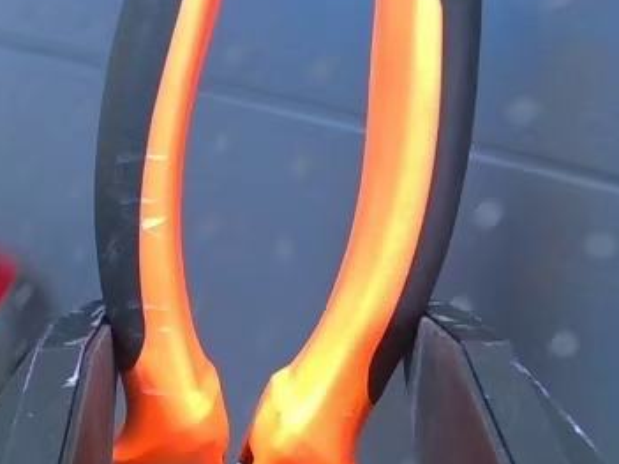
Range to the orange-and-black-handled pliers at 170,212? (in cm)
The orange-and-black-handled pliers at 170,212 sits 12.3 centimeters from the camera.
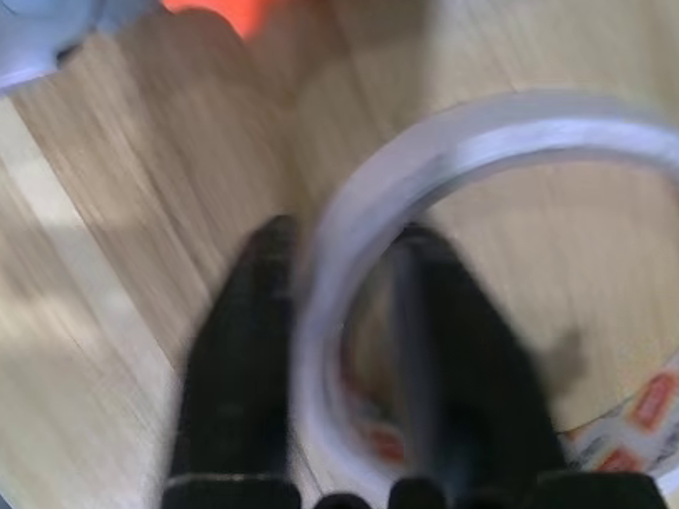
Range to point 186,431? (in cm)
Point 186,431 sits 8.1 centimeters from the camera.
